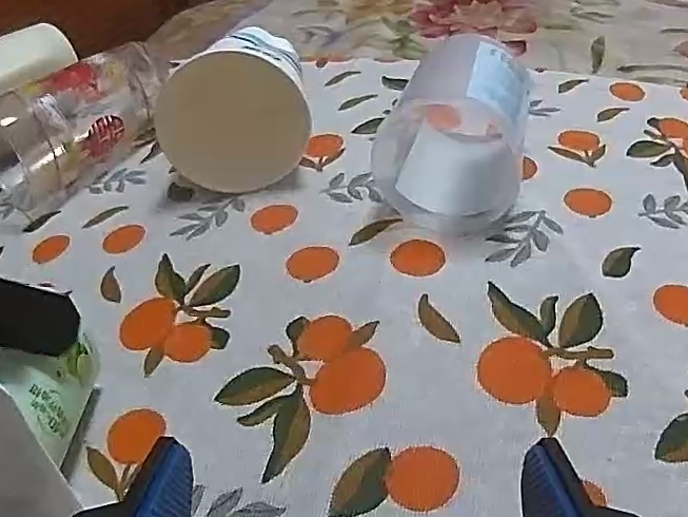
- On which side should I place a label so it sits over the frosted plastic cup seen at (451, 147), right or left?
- right
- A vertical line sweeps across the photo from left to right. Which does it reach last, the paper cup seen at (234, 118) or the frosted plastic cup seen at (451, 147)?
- the frosted plastic cup
